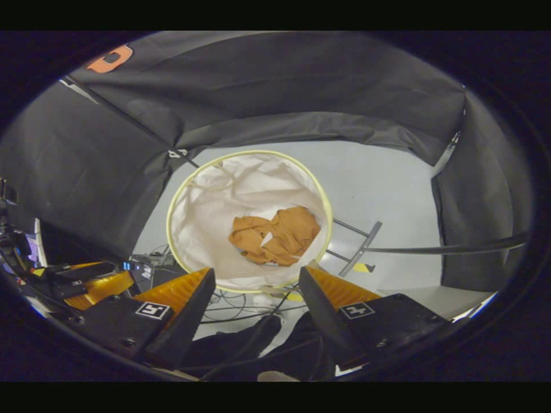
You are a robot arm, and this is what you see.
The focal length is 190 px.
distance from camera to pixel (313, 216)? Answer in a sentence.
Seen from the camera, pixel (313, 216) lies at a depth of 656 millimetres.

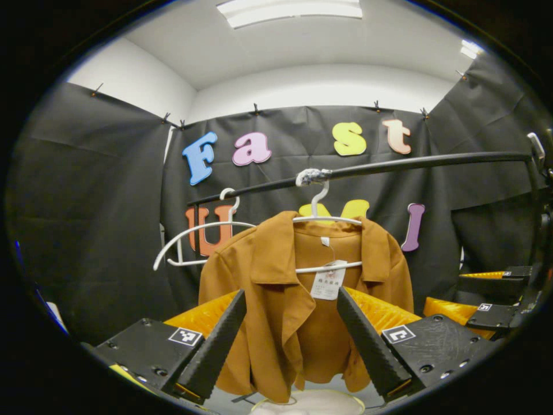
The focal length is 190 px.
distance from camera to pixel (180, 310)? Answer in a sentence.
Seen from the camera, pixel (180, 310) lies at a depth of 775 millimetres.

